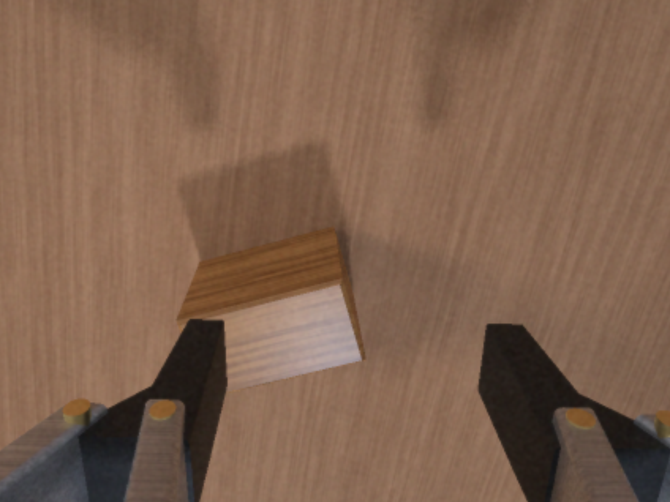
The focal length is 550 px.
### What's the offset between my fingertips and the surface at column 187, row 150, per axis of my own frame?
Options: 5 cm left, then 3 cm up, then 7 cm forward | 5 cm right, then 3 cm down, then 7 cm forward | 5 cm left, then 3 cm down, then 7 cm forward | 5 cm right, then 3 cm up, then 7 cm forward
5 cm left, then 3 cm up, then 7 cm forward

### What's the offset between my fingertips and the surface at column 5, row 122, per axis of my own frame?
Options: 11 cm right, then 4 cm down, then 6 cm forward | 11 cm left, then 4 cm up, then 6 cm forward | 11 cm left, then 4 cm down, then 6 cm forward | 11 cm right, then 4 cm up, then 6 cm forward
11 cm left, then 4 cm up, then 6 cm forward

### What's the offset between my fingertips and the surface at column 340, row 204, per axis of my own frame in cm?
0 cm left, then 1 cm up, then 7 cm forward.

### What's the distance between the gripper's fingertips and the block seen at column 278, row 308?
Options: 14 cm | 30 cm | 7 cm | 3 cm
3 cm

